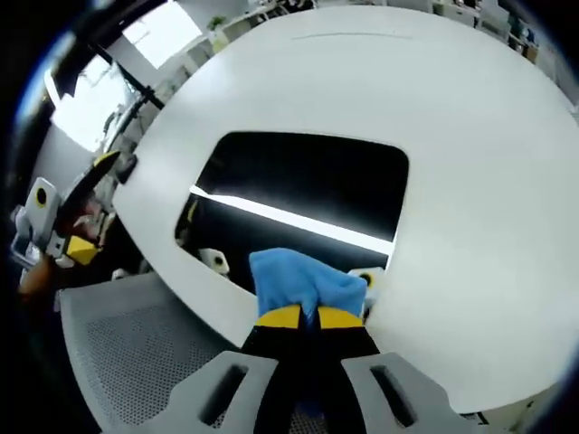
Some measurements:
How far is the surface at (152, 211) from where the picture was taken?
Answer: 0.247 m
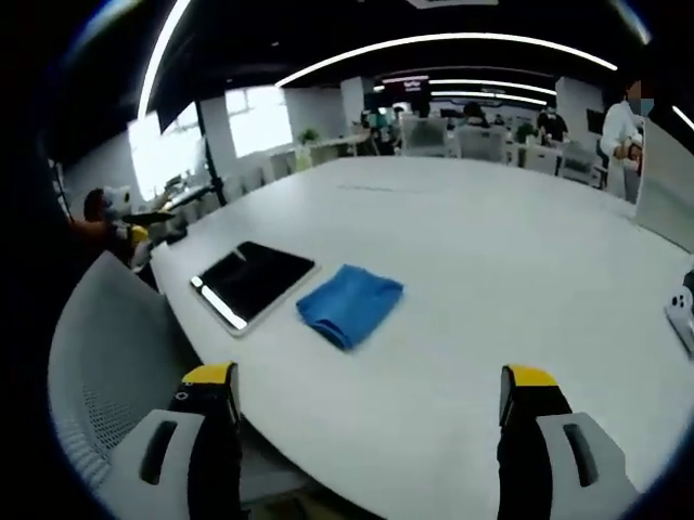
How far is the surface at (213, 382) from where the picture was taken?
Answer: 0.075 m
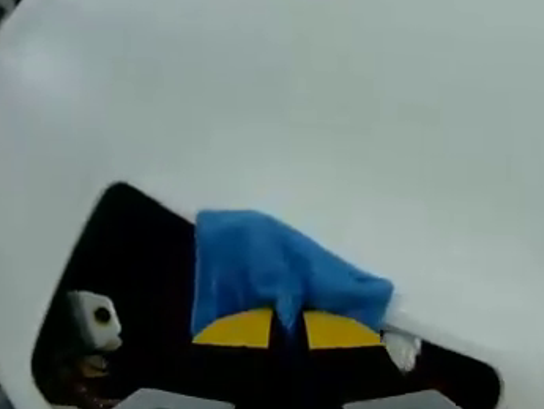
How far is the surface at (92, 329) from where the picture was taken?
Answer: 0.159 m
